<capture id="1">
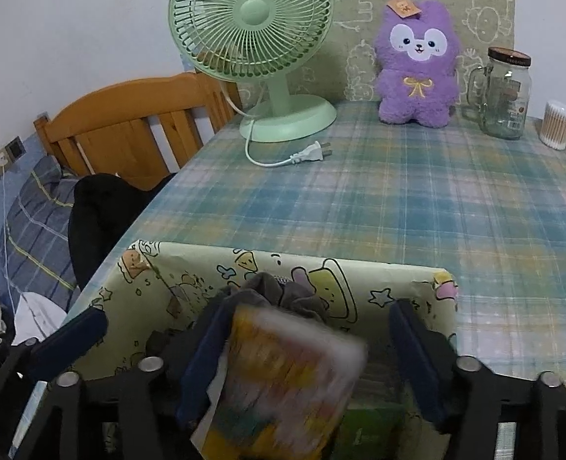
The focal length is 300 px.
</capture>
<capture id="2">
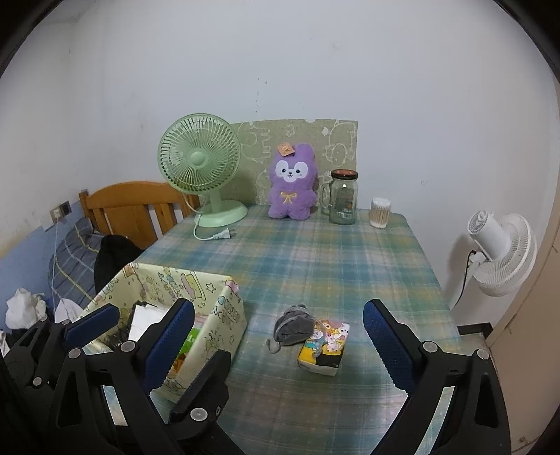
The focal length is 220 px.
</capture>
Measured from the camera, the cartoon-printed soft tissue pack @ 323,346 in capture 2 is 24.5 centimeters away.
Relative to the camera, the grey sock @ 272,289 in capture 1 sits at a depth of 16.1 centimeters.
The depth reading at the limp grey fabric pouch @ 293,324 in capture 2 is 25.8 centimeters.
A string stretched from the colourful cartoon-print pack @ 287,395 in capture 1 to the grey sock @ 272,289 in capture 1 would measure 6.9 centimeters.
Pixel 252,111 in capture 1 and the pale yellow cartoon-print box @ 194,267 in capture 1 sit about 43.4 centimeters from each other.
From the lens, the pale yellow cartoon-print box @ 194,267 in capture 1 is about 17.8 centimeters away.
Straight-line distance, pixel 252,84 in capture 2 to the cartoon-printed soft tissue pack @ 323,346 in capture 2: 68.6 centimeters.
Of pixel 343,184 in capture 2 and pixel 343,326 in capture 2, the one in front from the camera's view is pixel 343,326 in capture 2.
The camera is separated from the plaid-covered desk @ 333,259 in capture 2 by 44.3 centimeters.
